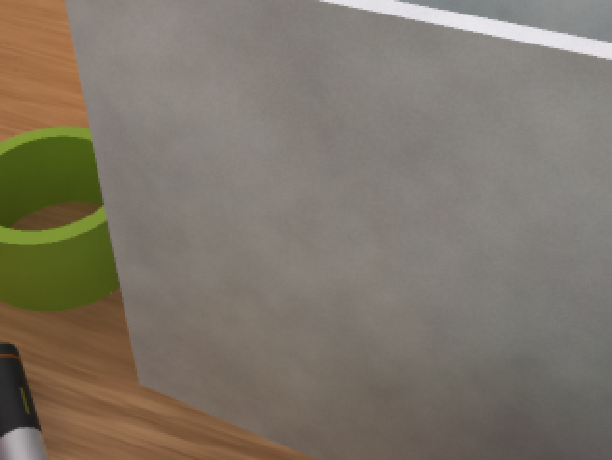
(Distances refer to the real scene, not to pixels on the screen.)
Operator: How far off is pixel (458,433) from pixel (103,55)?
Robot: It comes to 18.6 cm.
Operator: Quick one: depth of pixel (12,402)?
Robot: About 38.6 cm.
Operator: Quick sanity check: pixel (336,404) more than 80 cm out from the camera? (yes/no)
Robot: no
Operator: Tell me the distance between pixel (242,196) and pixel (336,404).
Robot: I'd say 10.2 cm.
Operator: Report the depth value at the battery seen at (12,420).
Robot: Maybe 37.9 cm.
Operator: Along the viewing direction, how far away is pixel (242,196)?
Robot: I'd say 30.6 cm.
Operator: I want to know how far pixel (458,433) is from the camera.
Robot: Looks like 33.8 cm.
